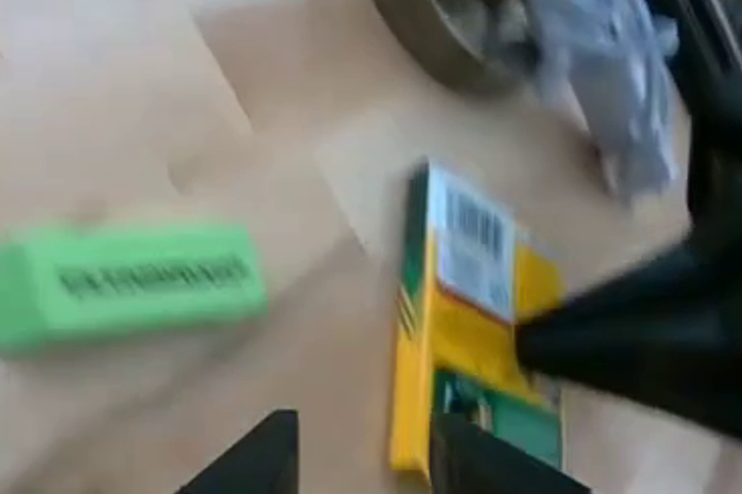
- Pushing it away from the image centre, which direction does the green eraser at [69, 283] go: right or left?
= left
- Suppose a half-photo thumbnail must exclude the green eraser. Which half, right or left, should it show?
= right
